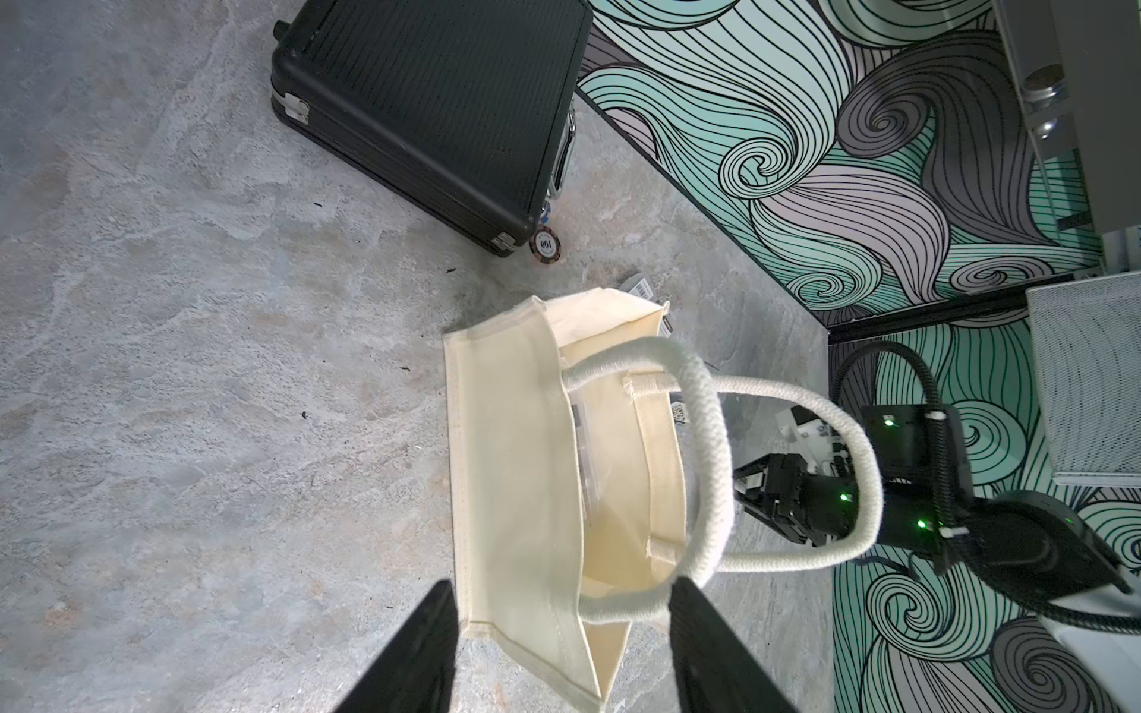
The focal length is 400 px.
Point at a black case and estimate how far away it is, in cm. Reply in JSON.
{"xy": [429, 87], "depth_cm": 32.5}
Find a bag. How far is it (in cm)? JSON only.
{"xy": [564, 375], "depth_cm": 24.3}
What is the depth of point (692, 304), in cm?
59.8
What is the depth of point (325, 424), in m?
0.290
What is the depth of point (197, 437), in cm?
24.8
